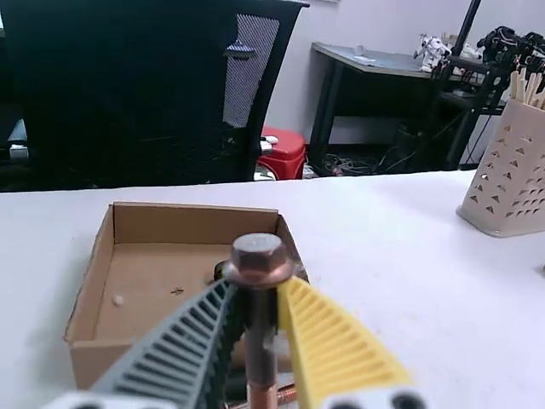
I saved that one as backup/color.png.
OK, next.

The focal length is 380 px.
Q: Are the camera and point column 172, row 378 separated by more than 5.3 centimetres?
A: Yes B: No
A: A
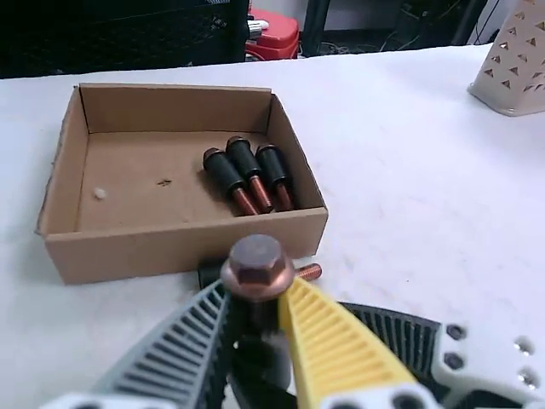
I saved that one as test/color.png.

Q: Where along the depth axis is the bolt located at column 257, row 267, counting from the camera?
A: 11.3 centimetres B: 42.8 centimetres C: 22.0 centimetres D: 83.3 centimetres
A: A
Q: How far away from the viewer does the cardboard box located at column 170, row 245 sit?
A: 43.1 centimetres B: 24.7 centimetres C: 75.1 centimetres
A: B
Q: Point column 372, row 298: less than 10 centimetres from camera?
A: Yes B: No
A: B
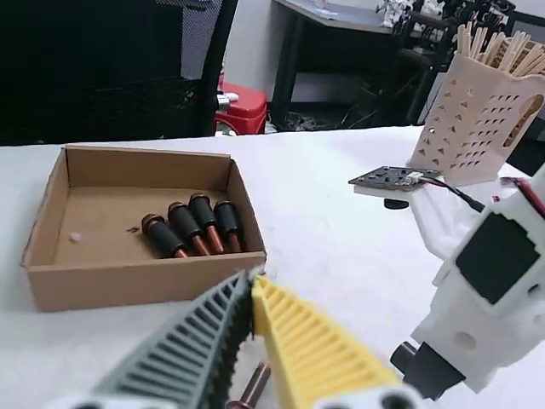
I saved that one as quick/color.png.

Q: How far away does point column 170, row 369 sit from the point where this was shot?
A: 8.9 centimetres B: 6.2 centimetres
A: A
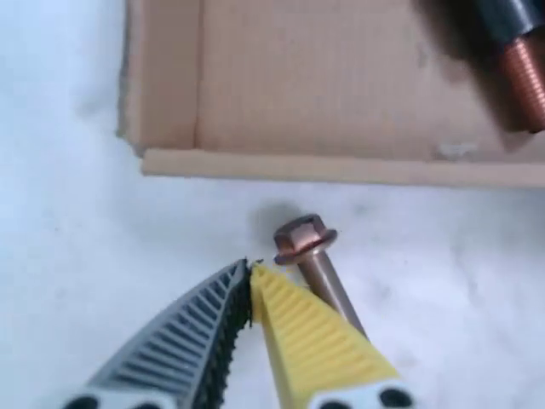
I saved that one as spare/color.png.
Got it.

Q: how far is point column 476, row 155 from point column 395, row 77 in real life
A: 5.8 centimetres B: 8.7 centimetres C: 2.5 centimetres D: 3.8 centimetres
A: A
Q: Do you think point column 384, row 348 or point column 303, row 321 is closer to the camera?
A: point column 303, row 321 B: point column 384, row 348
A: A
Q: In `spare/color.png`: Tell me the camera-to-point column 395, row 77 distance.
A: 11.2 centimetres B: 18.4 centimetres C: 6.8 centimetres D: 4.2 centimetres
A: B
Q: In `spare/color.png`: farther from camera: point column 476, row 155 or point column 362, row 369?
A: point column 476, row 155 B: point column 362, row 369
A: A
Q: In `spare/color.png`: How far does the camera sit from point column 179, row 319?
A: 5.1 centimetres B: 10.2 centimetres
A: B
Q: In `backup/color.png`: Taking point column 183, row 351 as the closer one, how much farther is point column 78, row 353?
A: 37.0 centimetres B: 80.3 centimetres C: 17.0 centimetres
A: C
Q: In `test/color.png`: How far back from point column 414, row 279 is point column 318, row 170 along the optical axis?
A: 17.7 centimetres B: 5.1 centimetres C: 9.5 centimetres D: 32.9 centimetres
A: C
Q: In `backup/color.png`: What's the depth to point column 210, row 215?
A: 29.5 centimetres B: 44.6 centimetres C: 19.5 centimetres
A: B
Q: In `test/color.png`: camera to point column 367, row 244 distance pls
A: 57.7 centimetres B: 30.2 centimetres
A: B
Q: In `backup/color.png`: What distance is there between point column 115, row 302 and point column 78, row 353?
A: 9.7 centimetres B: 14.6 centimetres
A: A
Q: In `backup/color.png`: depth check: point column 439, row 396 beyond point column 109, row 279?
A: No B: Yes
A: A
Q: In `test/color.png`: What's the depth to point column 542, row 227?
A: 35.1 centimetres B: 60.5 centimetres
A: A
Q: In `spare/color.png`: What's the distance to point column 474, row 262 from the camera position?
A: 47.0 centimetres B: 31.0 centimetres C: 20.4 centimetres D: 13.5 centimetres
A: C
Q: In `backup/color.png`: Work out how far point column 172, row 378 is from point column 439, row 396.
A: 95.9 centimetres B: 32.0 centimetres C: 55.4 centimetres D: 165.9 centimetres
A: B
